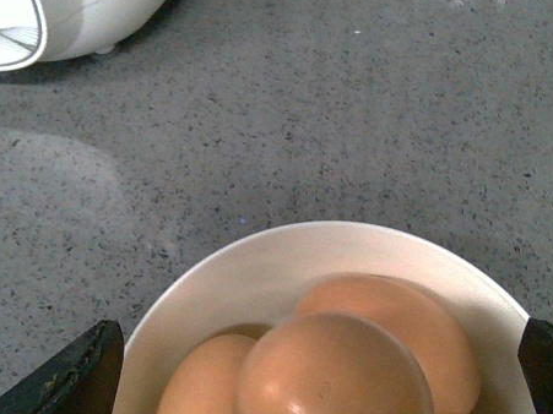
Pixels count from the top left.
So how far away from us is the round white bowl at pixel (249, 262) in this picture?
Answer:
about 14.8 centimetres
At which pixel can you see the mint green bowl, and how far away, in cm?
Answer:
I don't see the mint green bowl anywhere in the frame.
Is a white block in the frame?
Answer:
no
Would the spot at (125, 129) be more than 60 centimetres from the camera in this shot?
Answer:
no
